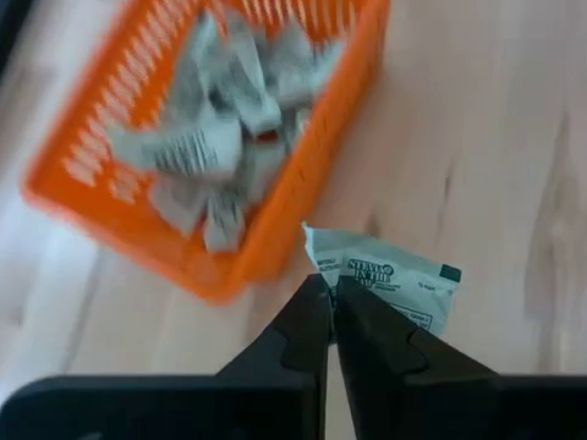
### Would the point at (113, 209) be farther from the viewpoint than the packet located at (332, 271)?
Yes.

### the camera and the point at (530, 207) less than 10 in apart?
Yes.

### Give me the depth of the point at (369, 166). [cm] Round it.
Roughly 18 cm.

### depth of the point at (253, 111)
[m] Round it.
About 0.18 m.

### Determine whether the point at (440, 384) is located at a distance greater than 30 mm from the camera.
Yes.

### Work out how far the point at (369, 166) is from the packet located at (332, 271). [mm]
Straight line: 88 mm.

